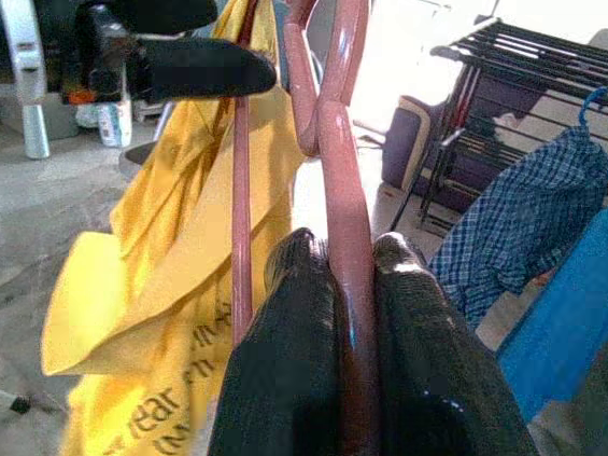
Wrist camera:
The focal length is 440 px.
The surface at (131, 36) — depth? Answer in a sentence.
The camera is 17.7 centimetres from the surface at (131, 36).

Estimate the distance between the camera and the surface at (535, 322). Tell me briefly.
Roughly 72.0 centimetres.

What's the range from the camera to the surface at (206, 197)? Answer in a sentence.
The camera is 26.2 centimetres from the surface at (206, 197).

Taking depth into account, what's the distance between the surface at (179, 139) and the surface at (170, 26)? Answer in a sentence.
My estimate is 6.7 centimetres.

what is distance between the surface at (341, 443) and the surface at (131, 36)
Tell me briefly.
Just about 17.6 centimetres.

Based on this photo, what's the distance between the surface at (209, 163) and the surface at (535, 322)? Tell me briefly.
About 67.4 centimetres.

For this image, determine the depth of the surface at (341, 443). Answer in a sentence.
I'd say 6.0 centimetres.

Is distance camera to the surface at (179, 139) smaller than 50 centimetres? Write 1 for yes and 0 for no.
1

